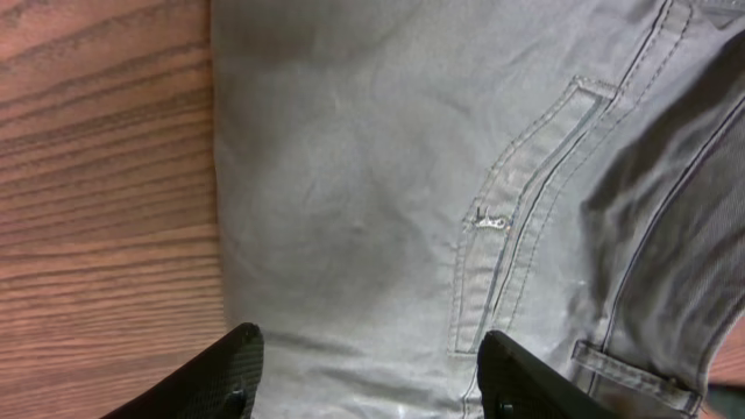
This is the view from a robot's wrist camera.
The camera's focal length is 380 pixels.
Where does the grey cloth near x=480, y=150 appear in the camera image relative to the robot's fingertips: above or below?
The grey cloth near x=480, y=150 appears above the robot's fingertips in the camera image.
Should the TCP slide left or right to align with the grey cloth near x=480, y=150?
To center on the grey cloth near x=480, y=150, the arm must translate right.
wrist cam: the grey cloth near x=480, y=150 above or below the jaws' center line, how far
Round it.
In the gripper frame, the vertical correction needed to align with the grey cloth near x=480, y=150 is 2 cm up.
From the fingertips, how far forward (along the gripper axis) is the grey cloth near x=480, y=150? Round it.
The grey cloth near x=480, y=150 lies ahead of the gripper tips, along the gripper axis, by 10 cm.
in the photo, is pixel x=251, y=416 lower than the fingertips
Yes.
